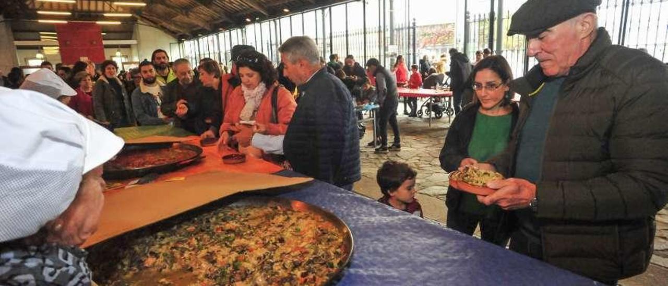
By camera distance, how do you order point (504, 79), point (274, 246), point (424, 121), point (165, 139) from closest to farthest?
point (274, 246)
point (504, 79)
point (165, 139)
point (424, 121)

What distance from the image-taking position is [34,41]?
2194 cm

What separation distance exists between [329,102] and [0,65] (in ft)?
78.7

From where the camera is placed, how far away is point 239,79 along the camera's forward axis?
392 centimetres

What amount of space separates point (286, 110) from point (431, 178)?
2910 millimetres

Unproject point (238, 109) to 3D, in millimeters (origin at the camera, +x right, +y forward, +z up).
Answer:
(-834, 3320, 289)

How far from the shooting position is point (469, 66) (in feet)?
29.5

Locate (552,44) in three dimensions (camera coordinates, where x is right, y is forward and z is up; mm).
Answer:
(830, 1449, 374)

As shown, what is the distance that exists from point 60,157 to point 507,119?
2.20m

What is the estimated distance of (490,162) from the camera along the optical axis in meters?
1.92

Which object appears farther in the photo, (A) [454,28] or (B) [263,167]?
(A) [454,28]

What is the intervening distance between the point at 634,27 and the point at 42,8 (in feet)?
80.2

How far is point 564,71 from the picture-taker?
150cm

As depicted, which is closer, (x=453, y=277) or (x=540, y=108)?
(x=453, y=277)

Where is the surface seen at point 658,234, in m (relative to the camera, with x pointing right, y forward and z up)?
(2.84, 3.33, -0.80)

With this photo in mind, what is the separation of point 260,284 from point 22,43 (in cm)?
2725

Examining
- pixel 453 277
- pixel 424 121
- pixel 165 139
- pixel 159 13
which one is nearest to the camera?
pixel 453 277

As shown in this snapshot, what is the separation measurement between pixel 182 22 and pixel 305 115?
24367 millimetres

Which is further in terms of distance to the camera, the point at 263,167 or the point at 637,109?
the point at 263,167

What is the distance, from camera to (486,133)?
7.52ft

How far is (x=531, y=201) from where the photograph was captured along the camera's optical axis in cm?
137

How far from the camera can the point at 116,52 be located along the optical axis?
993 inches

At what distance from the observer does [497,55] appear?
239 centimetres
